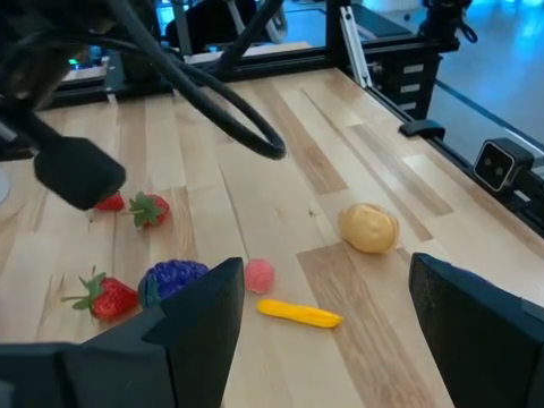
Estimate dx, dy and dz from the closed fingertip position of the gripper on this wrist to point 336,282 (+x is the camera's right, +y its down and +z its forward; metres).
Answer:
(0.040, 0.048, 0.207)

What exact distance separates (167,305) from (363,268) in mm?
274

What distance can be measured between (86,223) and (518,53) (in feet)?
13.006

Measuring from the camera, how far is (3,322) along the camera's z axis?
304 mm

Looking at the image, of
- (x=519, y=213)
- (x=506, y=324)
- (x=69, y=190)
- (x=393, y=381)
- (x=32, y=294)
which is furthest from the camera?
(x=519, y=213)

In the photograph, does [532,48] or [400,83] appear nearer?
[400,83]

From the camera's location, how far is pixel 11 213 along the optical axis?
0.414 m

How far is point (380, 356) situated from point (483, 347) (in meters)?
0.211

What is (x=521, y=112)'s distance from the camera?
2.341 m

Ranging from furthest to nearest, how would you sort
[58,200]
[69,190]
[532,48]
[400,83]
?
[532,48] > [400,83] > [58,200] > [69,190]

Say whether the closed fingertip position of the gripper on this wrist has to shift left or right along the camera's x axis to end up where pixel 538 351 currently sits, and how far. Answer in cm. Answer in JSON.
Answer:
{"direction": "right", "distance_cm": 2.6}

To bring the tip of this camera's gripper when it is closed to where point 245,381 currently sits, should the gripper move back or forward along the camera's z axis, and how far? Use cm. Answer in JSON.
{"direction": "forward", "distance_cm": 14.5}

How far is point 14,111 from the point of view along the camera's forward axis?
8.48 inches

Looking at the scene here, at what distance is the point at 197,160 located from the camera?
1.572ft

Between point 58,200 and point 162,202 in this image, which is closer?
point 162,202

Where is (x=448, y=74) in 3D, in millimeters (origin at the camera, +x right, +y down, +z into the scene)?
(1428, -1052, 2896)

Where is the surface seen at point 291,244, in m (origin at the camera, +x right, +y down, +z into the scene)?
(0.020, 0.039, 0.354)

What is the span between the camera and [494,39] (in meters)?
3.538

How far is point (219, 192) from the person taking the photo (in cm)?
42.4

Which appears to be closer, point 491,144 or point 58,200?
point 491,144

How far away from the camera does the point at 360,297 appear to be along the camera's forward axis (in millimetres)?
301

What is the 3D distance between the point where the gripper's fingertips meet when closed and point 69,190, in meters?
0.171

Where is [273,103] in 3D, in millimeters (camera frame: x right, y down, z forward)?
(3, -163, 601)

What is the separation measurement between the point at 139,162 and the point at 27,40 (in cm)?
30.6

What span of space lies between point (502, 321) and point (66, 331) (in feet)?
1.040

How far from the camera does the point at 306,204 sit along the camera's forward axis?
1.310ft

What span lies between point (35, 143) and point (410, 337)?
28.2cm
